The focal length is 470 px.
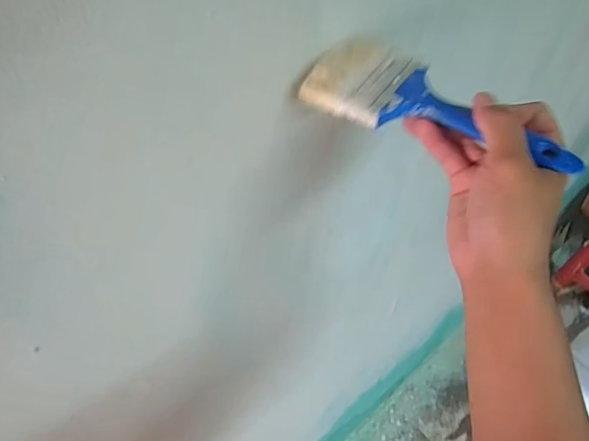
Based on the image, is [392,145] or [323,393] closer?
[392,145]

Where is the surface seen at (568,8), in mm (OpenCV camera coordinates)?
(389, -300, 632)

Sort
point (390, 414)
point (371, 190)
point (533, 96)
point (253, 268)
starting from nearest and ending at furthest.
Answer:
point (253, 268) → point (371, 190) → point (533, 96) → point (390, 414)

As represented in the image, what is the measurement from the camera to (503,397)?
0.301m

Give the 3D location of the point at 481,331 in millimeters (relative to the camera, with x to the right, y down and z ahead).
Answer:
(127, 74, 307)

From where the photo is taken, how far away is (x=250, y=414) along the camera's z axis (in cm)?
78.8

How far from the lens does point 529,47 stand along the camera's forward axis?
617 mm

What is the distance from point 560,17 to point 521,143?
48.1cm

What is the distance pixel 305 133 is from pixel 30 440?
1.107 ft

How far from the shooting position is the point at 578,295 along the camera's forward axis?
1.733 metres

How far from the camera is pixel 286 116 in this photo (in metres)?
0.374

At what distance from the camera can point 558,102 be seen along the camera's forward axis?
872 millimetres

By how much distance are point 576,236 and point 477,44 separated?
5.853 ft

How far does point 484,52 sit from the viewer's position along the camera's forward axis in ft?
1.752

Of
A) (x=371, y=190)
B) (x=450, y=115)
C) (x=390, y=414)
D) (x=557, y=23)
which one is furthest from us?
(x=390, y=414)

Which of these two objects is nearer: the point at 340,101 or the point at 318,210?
the point at 340,101

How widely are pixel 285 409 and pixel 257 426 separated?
58mm

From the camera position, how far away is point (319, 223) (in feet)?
1.695

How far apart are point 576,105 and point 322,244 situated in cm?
78.4

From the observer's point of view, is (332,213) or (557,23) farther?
(557,23)

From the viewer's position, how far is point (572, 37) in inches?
27.87

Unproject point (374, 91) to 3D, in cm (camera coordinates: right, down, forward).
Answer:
(6.0, -9.5, 33.8)
